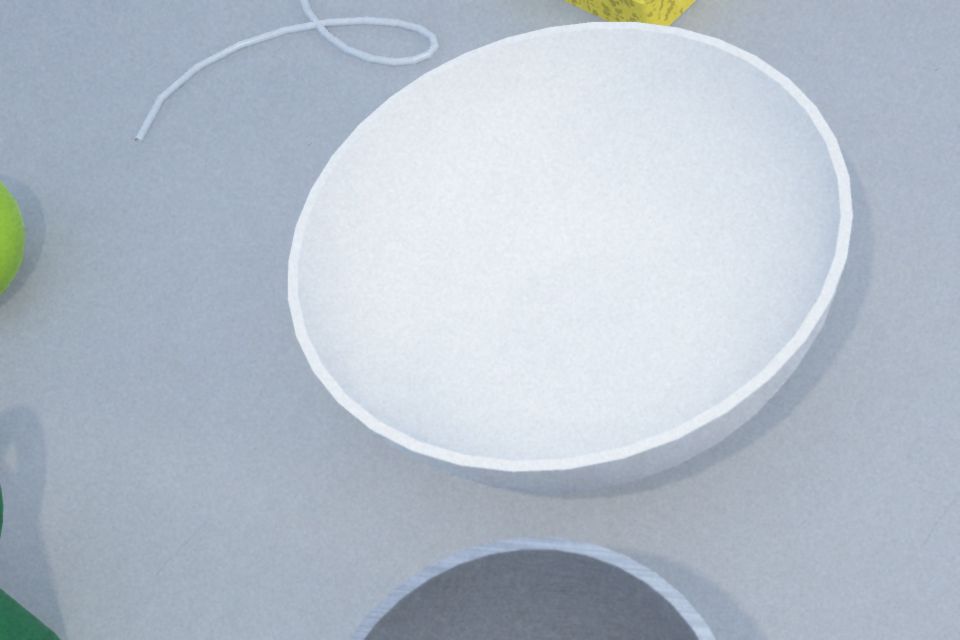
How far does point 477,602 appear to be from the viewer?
0.319 meters

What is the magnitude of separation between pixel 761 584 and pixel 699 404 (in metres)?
0.056

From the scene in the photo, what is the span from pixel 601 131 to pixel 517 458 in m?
0.115

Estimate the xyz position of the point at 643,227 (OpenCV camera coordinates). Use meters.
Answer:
(0.053, -0.030, 0.439)

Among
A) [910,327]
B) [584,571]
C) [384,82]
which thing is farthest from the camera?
[384,82]

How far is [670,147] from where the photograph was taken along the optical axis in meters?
0.431

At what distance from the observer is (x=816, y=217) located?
382mm

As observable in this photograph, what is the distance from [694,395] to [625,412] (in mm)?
21

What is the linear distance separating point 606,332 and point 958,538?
120 mm

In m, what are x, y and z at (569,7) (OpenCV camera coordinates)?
(0.034, -0.119, 0.518)

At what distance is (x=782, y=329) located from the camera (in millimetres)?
384

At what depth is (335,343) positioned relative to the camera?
1.289ft

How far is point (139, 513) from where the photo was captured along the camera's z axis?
0.428m

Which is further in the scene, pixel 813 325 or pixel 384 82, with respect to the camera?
pixel 384 82

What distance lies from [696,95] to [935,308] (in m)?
0.096

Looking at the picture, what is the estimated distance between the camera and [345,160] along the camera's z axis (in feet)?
1.360

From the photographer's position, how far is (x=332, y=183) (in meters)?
0.411

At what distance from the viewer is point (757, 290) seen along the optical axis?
40.5 centimetres

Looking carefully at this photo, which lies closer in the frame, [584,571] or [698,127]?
[584,571]

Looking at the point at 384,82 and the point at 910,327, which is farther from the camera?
the point at 384,82

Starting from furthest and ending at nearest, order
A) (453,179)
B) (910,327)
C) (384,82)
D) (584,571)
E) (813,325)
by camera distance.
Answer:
(384,82)
(453,179)
(910,327)
(813,325)
(584,571)

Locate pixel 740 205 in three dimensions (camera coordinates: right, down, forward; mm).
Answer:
(80, -35, 417)

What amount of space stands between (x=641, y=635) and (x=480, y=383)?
11.7 cm
